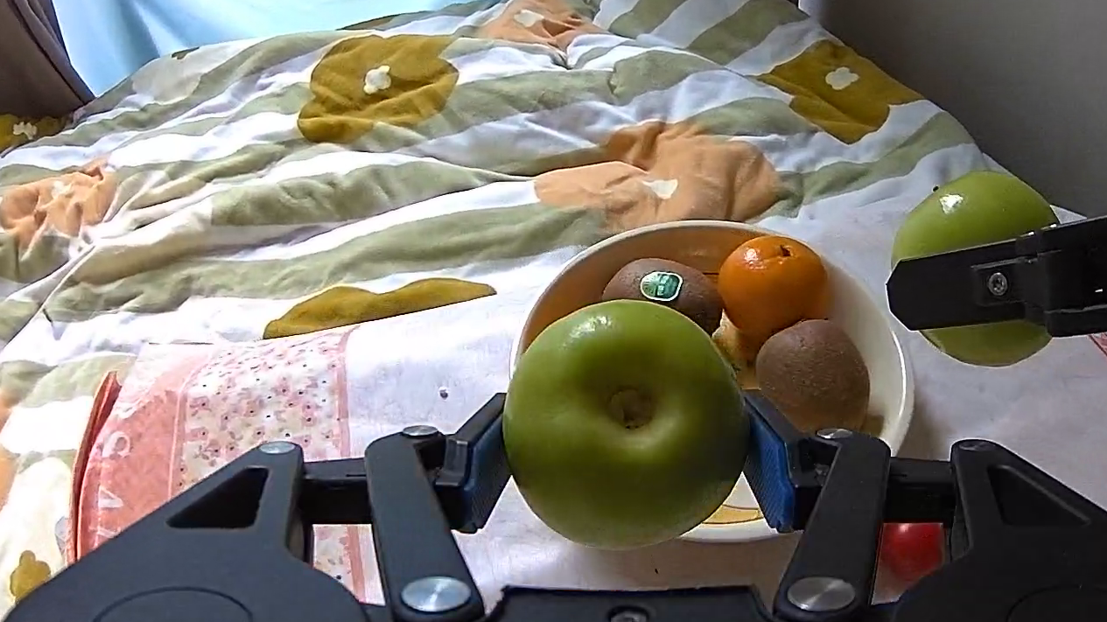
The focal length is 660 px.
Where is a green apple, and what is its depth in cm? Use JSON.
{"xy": [627, 427], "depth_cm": 12.0}
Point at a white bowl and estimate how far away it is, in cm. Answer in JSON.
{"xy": [699, 246], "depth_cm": 38.7}
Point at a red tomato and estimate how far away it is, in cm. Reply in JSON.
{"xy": [913, 549], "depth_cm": 24.0}
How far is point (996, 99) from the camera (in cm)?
96.0
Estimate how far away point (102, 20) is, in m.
1.084
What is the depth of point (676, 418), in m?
0.118
